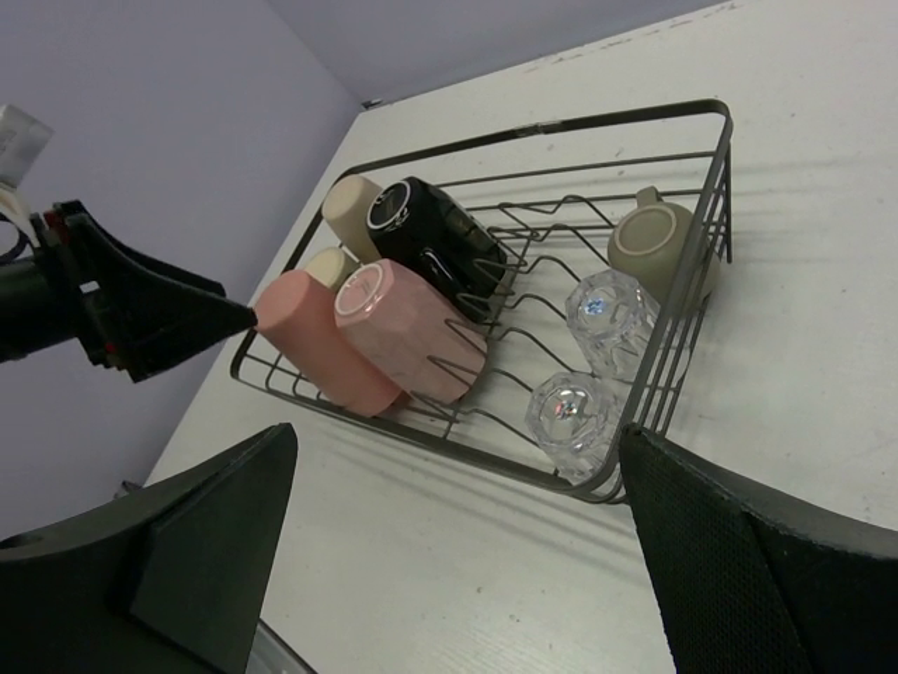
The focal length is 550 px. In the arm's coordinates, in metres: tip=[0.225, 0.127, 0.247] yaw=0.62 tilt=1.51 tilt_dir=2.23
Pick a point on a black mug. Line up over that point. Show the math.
Black mug: pixel (418, 228)
Spot straight below the gripper: (710, 574)
Gap right in the picture: about -0.123 m
Gap up in the picture: about 0.251 m
Picture right, in the arm's axes = (cos(yaw), sin(yaw)) = (cos(0.62), sin(0.62)) = (0.814, 0.581)
Picture up, in the arm's axes = (-sin(yaw), cos(yaw)) = (-0.581, 0.814)
Move = gap right * picture right + gap up * picture up = -0.123 * (0.814, 0.581) + 0.251 * (-0.581, 0.814) = (-0.246, 0.133) m
New position = tip + move = (0.225, 0.127) + (-0.246, 0.133) = (-0.021, 0.260) m
Length of the move = sqrt((-0.246)^2 + 0.133^2) = 0.280 m
Lined up before the move (within 0.02 m)? 0.280 >= 0.02, so no
